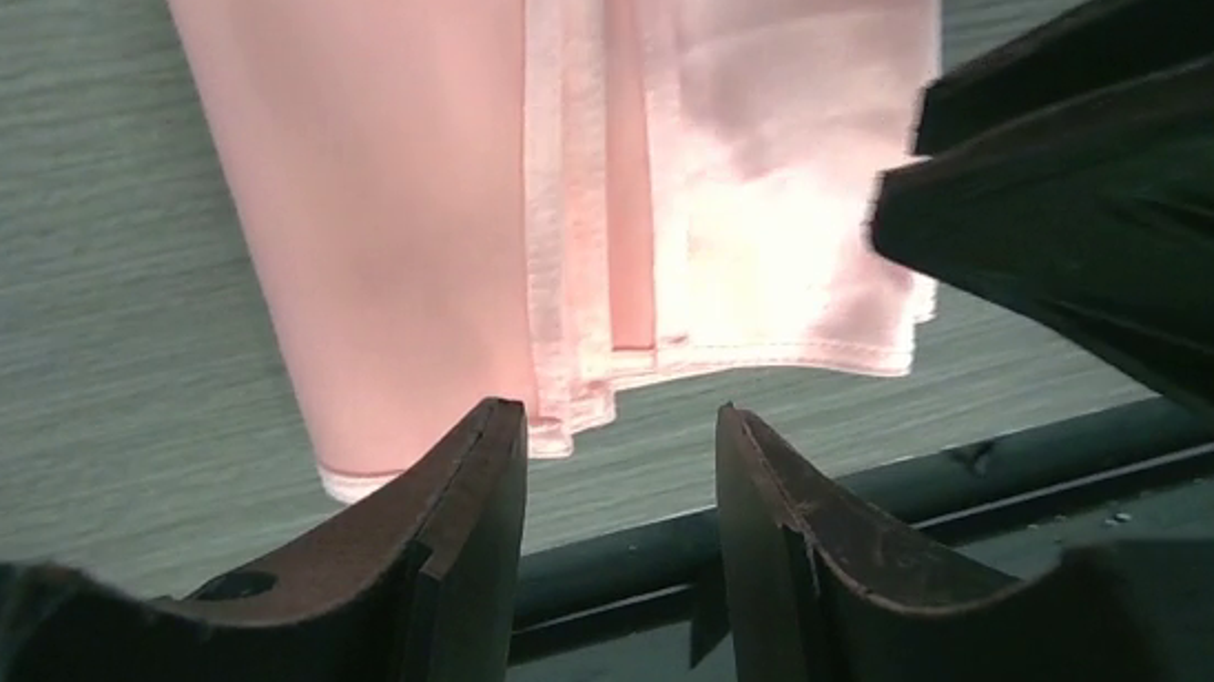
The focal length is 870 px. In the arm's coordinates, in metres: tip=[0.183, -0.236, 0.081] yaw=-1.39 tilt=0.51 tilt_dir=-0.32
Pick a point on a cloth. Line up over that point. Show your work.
Cloth: pixel (559, 65)
Where the gripper would land: (553, 298)
Gap right in the image ≈ 0.002 m
Gap up in the image ≈ 0.052 m
Image right, in the arm's axes = (cos(yaw), sin(yaw)) = (cos(-1.39), sin(-1.39)) = (0.180, -0.984)
Image up, in the arm's axes = (-sin(yaw), cos(yaw)) = (0.984, 0.180)
Move = gap right * image right + gap up * image up = 0.002 * (0.180, -0.984) + 0.052 * (0.984, 0.180) = (0.052, 0.007) m
Goal = tip + move = (0.183, -0.236) + (0.052, 0.007) = (0.235, -0.229) m
Length of the move = sqrt(0.052^2 + 0.007^2) = 0.052 m
Lined up to begin with (within 0.02 m)? 0.052 >= 0.02, so no
